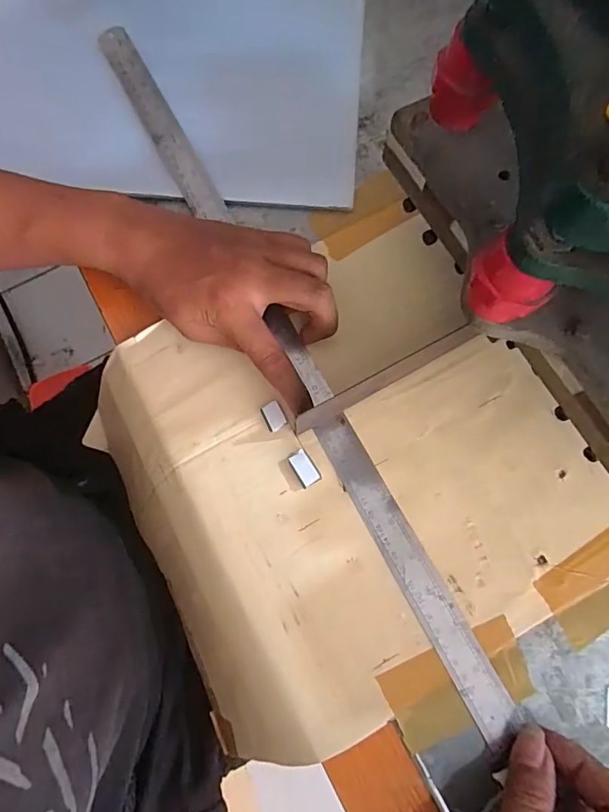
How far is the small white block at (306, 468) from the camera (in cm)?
31.2
